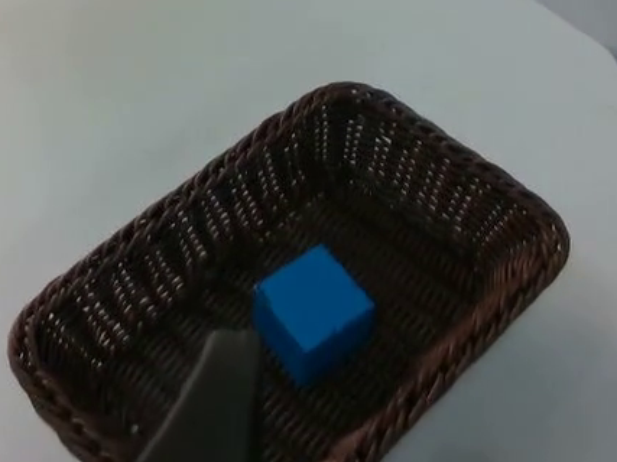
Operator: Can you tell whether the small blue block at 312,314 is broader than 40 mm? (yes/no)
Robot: Yes.
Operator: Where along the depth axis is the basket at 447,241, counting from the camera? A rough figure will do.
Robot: 58 cm.
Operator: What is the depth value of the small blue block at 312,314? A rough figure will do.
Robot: 49 cm.
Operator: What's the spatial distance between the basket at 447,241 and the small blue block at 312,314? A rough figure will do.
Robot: 14 cm.
